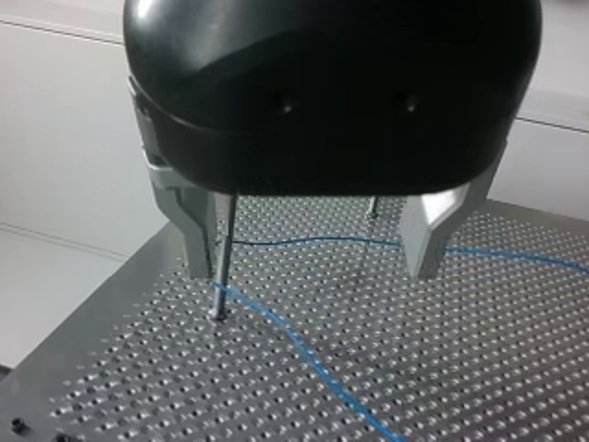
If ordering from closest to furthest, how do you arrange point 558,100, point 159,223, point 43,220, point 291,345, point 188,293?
1. point 291,345
2. point 188,293
3. point 558,100
4. point 159,223
5. point 43,220

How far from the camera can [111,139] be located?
5.281 ft

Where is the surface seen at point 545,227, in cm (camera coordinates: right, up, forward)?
(38.4, -1.0, 87.6)

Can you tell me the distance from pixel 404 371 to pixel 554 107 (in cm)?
106.1

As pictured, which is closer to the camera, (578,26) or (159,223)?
(578,26)

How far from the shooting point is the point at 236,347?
1.757 ft

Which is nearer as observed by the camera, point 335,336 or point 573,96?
point 335,336

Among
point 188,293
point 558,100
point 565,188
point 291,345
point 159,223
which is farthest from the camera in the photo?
point 159,223

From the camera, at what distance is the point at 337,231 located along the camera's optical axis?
2.540 ft

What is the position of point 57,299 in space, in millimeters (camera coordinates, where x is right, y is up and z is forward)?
(-683, -226, 1586)

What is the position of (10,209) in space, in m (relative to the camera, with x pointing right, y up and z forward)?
(-0.943, 0.040, 1.827)

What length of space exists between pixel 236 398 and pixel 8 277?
1.411 m

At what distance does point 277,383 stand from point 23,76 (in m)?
1.449

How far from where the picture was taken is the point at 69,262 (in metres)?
1.745

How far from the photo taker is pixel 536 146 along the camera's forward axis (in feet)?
4.316

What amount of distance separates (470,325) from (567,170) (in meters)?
0.854

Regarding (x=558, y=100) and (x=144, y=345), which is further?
(x=558, y=100)

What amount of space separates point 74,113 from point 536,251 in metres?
1.311

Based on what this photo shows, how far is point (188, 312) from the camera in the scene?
57.1 cm

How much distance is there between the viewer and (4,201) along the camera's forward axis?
1.819 m

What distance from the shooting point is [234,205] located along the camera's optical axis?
0.510 metres

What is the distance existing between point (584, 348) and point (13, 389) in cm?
56.9

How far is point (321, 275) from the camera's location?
0.668 metres
